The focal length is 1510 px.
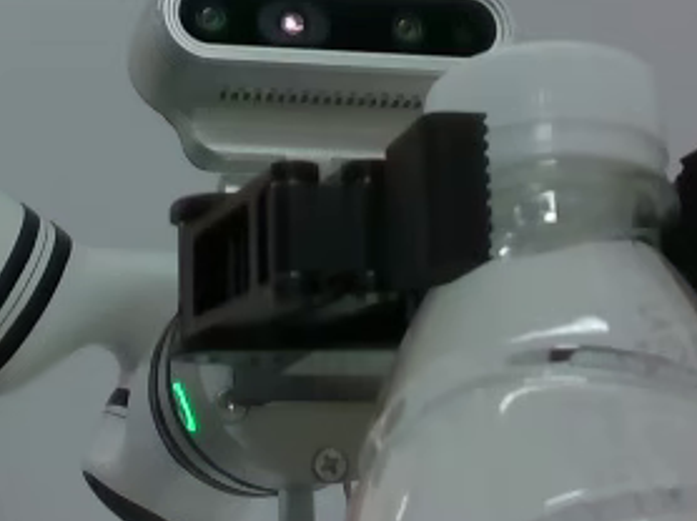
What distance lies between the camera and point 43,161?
80.9cm

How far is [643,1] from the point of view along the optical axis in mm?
843

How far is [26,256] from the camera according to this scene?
45.1 centimetres

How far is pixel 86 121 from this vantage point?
2.660 ft

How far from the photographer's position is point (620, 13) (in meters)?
0.842

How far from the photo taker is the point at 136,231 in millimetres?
820

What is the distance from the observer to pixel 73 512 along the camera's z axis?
82.4 cm
